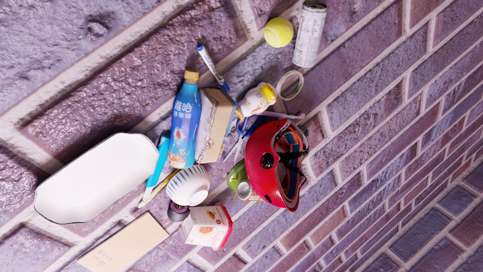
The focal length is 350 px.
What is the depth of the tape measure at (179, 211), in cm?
93.6
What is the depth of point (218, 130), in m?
0.769
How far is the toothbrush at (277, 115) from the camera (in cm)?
97.9
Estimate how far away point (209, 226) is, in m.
0.948
